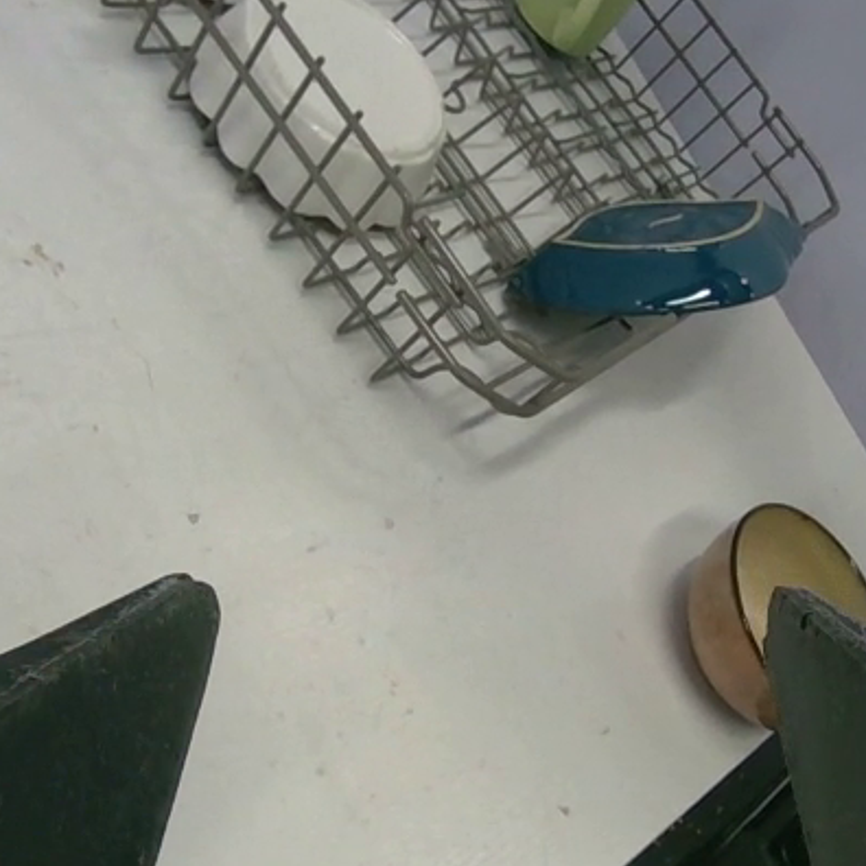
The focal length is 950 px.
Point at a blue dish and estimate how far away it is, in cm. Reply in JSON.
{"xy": [654, 256], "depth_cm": 52.6}
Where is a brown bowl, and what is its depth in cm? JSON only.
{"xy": [777, 549], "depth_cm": 55.3}
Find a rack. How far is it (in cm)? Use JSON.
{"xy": [648, 123], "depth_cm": 78.4}
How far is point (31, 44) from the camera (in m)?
0.438
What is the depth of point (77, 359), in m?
0.386
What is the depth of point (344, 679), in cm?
39.9
